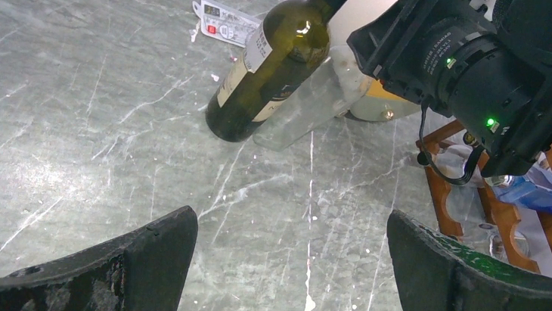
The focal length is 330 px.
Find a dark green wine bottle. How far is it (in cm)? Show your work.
Pixel: (288, 44)
Edge pixels: (250, 37), (306, 79)
Apparent size = √((306 − 250)² + (79 − 37)²) = 70 px
Actual size ≈ 7.2 cm
Depth = focal length × actual size / apparent size = 330 × 7.2 / 70 = 33.9 cm
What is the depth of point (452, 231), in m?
0.655
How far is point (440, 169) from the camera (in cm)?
71.4
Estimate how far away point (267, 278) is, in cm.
41.9
